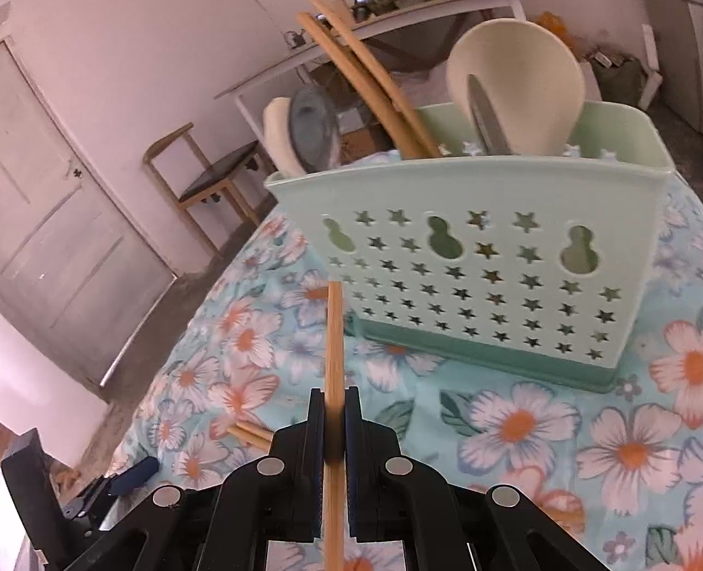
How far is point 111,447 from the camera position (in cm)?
99.8

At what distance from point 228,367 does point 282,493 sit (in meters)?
0.220

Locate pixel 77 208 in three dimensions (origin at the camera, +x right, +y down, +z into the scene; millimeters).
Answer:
(-1363, -431, 1266)

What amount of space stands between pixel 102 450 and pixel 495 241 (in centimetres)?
156.3

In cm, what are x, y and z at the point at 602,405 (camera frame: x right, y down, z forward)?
(13.7, 6.1, 13.9)

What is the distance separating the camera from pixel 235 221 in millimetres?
1840

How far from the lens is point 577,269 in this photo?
109 mm

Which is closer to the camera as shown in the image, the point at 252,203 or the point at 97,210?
the point at 97,210

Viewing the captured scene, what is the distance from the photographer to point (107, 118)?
1.205 metres

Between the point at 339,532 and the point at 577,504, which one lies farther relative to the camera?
the point at 577,504

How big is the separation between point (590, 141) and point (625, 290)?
6.3 centimetres

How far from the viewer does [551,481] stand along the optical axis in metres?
0.126

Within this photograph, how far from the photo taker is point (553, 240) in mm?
106

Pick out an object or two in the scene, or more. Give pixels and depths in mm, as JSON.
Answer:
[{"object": "caddy", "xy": [485, 264], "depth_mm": 136}, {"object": "smaller pale spoon", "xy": [282, 134], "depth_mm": 165}]

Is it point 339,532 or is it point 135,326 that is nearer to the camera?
point 339,532

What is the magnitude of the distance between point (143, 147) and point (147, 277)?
70.8 centimetres

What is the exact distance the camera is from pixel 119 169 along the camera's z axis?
131.8 cm

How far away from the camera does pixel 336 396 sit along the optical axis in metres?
0.106
